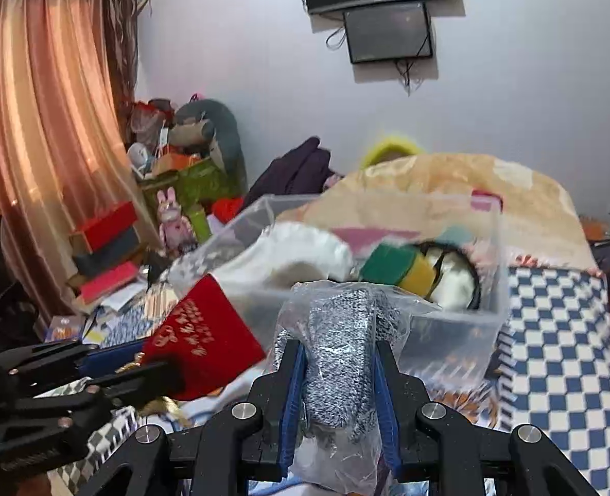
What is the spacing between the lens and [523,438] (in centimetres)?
5.4

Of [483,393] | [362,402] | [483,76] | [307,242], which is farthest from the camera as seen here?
[483,76]

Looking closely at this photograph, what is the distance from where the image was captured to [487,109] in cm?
125.5

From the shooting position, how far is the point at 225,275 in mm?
269

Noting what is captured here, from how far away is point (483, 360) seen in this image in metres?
0.162

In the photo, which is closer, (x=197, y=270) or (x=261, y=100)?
(x=197, y=270)

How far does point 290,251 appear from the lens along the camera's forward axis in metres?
0.270

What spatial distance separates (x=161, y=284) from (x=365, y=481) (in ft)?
1.312

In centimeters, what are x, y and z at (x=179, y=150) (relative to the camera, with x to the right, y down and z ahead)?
(-77.5, -60.9, 179.8)

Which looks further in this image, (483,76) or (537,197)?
(483,76)

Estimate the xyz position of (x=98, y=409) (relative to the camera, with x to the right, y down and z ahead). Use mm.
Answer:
(-100, 73, 113)

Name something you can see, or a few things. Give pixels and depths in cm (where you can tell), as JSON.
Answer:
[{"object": "red pouch", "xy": [201, 340], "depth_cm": 15.8}, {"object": "curtain", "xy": [34, 112]}, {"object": "green-yellow sponge", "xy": [397, 268], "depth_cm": 22.4}, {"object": "clear plastic bin", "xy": [446, 323]}, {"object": "folded beige blanket", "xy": [472, 179], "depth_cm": 72.7}, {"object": "clear plastic bag", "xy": [340, 344]}]

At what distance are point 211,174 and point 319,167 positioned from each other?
0.948 meters

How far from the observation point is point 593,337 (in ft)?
0.567

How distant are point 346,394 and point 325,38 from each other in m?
1.738

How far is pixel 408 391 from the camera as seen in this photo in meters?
0.083

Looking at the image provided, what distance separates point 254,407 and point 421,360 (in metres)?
0.142

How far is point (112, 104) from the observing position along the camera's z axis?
1.691 metres
